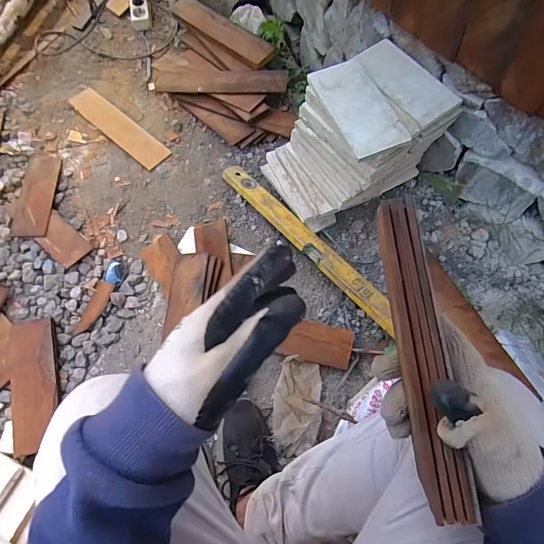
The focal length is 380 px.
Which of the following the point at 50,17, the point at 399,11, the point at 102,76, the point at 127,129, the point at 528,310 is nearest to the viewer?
the point at 399,11

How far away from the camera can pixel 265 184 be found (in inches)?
37.07

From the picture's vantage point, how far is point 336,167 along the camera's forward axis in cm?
75.5

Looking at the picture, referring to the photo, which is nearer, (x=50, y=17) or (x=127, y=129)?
(x=127, y=129)

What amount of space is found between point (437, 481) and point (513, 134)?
0.648m

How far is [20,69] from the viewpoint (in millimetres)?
1152

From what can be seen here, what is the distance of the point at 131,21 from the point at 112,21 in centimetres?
6.5

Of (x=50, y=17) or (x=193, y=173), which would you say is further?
(x=50, y=17)

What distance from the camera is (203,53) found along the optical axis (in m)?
1.135

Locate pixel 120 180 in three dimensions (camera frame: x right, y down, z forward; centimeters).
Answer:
(-39.0, -23.6, 98.5)

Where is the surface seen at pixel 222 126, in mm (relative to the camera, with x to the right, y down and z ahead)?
(-127, -377, 993)

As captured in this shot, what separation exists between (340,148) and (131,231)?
52.6 cm

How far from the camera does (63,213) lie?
3.057 feet

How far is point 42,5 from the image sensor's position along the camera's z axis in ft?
4.234

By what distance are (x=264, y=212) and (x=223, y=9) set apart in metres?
0.769

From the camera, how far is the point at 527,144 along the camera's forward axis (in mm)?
675

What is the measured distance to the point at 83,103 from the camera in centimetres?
109.2

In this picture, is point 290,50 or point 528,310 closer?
point 528,310

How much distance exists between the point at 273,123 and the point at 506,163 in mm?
569

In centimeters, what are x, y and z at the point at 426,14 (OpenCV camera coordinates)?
(26.6, -44.3, 65.7)

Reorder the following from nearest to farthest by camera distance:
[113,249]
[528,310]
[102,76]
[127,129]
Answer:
[528,310]
[113,249]
[127,129]
[102,76]

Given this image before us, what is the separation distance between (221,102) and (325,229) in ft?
1.516

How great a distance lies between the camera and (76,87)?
3.713ft
